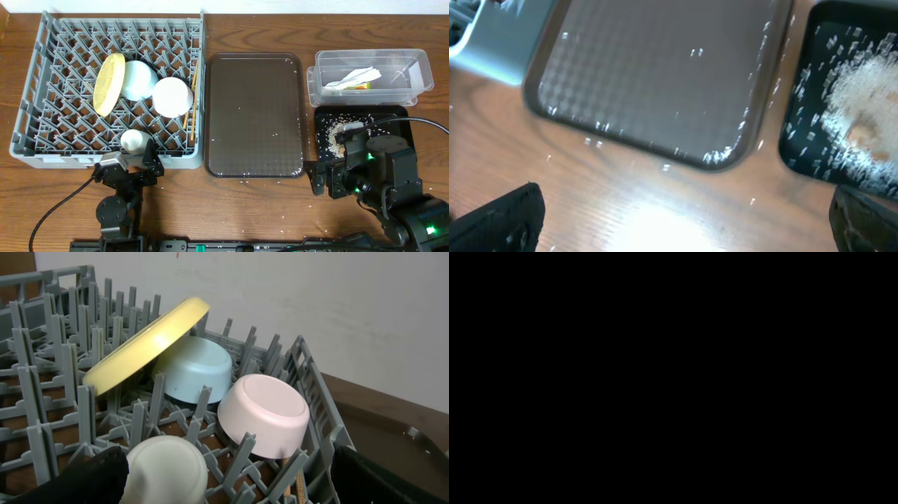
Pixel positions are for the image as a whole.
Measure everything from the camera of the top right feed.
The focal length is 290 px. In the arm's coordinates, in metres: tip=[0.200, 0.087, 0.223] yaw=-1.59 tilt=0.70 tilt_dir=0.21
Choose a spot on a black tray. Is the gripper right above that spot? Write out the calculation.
Black tray: at (803, 137)
Where the gripper would land: (723, 188)
Offset right in the picture ≈ 0.085 m
Offset up in the picture ≈ 0.054 m
Picture right, in the arm's axes = (cos(yaw), sin(yaw)) = (cos(-1.59), sin(-1.59)) = (-0.019, -1.000)
Picture up, in the arm's axes = (-sin(yaw), cos(yaw)) = (1.000, -0.019)
Move = offset right × picture right + offset up × picture up = 0.085 × (-0.019, -1.000) + 0.054 × (1.000, -0.019) = (0.052, -0.086) m
Goal = tip + move = (0.200, 0.087) + (0.052, -0.086) = (0.252, 0.001) m
Distance to move = √(0.052² + (-0.086)²) = 0.100 m
Lined up (within 0.02 m)? 0.100 ≥ 0.02, so no
